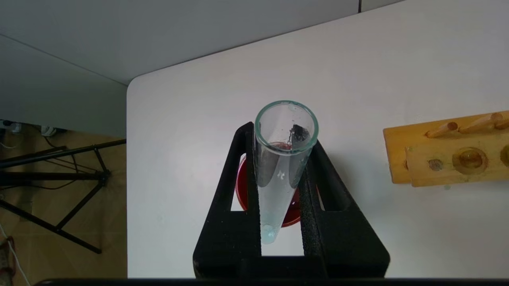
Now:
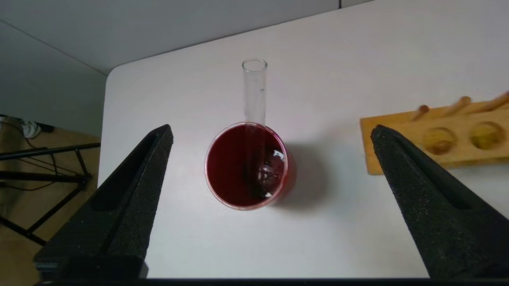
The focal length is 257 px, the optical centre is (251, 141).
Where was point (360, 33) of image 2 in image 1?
[380, 38]
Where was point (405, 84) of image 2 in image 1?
[429, 91]
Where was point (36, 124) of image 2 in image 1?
[54, 127]
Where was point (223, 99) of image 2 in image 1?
[244, 109]
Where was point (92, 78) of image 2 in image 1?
[111, 89]
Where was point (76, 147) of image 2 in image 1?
[95, 146]
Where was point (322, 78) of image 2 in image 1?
[343, 86]
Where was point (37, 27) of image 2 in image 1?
[61, 49]
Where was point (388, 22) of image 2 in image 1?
[410, 26]
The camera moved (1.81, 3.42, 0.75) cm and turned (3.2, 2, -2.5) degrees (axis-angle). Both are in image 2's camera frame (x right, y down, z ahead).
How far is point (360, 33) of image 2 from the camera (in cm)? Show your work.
Same point in image 1: (380, 38)
Lens distortion: small
With the camera's turn undone = (380, 38) rotated by (-3.2, -2, 2.5) degrees = (370, 61)
Parallax in y = 61 - 33 = 28 px
Pixels from centre = 61 - 141 = -80 px
Depth = (focal length * move down - pixels from centre * move ahead) / parallax = (257 * 3.42 - (-80) * 0.75) / 28 = (878.94 - (-60)) / 28 = 938.94 / 28 = 33.5 cm
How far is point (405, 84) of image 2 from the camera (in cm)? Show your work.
Same point in image 1: (429, 91)
Lens distortion: small
With the camera's turn undone = (429, 91) rotated by (-3.2, -2, 2.5) degrees = (416, 114)
Parallax in y = 114 - 84 = 30 px
Pixels from centre = 114 - 141 = -27 px
Depth = (focal length * move down - pixels from centre * move ahead) / parallax = (257 * 3.42 - (-27) * 0.75) / 30 = (878.94 - (-20.25)) / 30 = 899.19 / 30 = 30.0 cm
